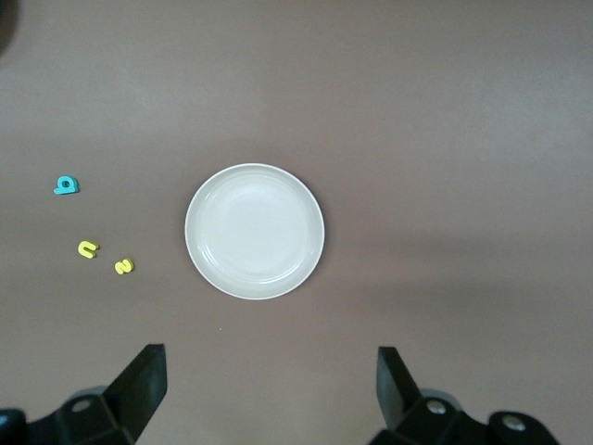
What depth does the camera see point (159,353) at? Tell me briefly.
=> The camera sees point (159,353) at a depth of 5.7 in.
What's the 3D distance point (180,96) to point (480,398)? Use a full sentence.
=> Measured in 3D, the distance from point (180,96) to point (480,398) is 25.9 in.
Less than 50 in from the camera: is that where point (480,398) is? (Y/N)
=> Y
distance from camera to point (91,170)? Use a full sentence.
=> As far as I can tell, point (91,170) is 20.6 in from the camera.
Depth reading at point (320,142)? Use a full sentence.
=> From where the picture was taken, point (320,142) is about 20.1 in away.
what is distance of point (180,96) to the camera
Tell me briefly.
=> Along the camera's viewing axis, point (180,96) is 19.7 in out.
